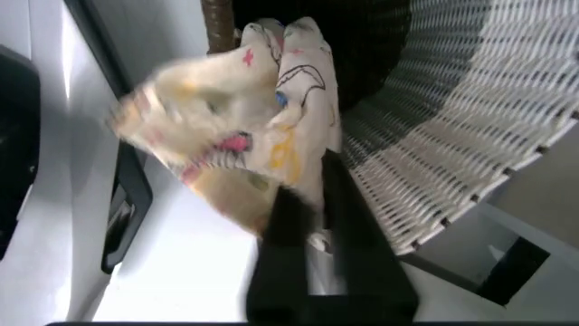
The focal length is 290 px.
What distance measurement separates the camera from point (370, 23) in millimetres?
519

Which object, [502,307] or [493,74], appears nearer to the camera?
[493,74]

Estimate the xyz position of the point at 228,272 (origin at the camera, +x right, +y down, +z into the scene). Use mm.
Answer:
(-154, 281, 762)

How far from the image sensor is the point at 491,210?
2.704 ft

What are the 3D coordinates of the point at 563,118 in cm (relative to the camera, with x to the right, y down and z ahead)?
(23.0, -3.8, 24.1)

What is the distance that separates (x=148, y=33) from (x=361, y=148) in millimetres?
453

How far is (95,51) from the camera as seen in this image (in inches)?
13.38

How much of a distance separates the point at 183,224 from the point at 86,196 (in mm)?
306

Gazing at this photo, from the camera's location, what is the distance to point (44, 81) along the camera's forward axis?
0.325 m

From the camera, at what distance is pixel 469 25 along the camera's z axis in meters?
0.357

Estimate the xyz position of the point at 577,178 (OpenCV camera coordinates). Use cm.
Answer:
(69.9, 3.5, 69.5)

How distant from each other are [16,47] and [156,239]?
476 millimetres

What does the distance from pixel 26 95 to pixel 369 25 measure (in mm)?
520

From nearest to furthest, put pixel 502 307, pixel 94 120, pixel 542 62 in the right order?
1. pixel 542 62
2. pixel 94 120
3. pixel 502 307

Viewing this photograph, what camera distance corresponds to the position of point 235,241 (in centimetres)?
73.5

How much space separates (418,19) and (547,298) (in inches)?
33.37

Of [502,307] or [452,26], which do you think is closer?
[452,26]

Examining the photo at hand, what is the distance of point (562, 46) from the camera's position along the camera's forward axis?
25.5cm

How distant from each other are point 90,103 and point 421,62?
449 millimetres

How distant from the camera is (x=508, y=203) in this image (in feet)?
2.623

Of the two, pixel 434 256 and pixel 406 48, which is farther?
pixel 434 256

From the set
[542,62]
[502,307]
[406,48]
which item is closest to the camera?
[542,62]

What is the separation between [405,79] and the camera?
443 millimetres
